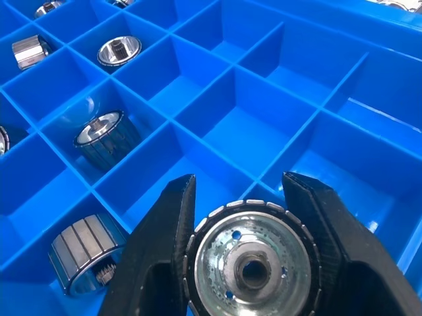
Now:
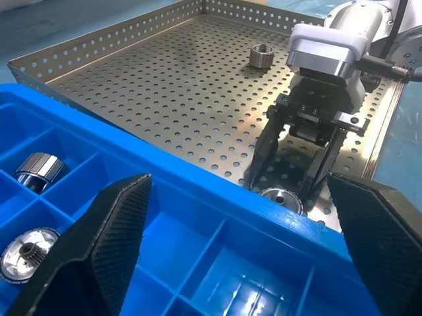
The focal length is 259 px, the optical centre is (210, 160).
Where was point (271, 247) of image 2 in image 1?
[327, 45]
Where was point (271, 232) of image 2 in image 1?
[328, 22]
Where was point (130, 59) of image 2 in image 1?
out of view
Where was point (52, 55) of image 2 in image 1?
out of view
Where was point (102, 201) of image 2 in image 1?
on the gripper
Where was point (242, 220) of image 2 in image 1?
[301, 18]
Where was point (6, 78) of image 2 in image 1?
out of view
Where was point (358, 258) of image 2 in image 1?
on the gripper
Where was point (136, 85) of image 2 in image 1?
out of view
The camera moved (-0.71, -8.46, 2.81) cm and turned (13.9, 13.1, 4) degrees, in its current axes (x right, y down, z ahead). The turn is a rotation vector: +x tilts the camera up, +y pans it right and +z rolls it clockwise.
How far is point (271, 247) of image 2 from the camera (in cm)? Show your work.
Same point in image 1: (327, 45)
Lens distortion: small
Without the rotation = (327, 45) rotated by (-13.9, -13.1, -4) degrees = (251, 114)
Disparity in y = 114 - 247 = -133 px
Pixels from centre = 114 - 160 = -46 px
Depth = (focal length * move down - pixels from centre * move ahead) / disparity = (259 * (-8.46) - (-46) * 2.81) / (-133) = (-2191.14 - (-129.26)) / (-133) = -2061.88 / (-133) = 15.5 cm
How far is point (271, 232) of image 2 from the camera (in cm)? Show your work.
Same point in image 1: (328, 22)
Lens distortion: small
Without the rotation = (328, 22) rotated by (-13.9, -13.1, -4) degrees = (249, 96)
Disparity in y = 96 - 232 = -136 px
Pixels from centre = 96 - 160 = -64 px
Depth = (focal length * move down - pixels from centre * move ahead) / disparity = (259 * (-8.46) - (-64) * 2.81) / (-136) = (-2191.14 - (-179.84)) / (-136) = -2011.3 / (-136) = 14.8 cm
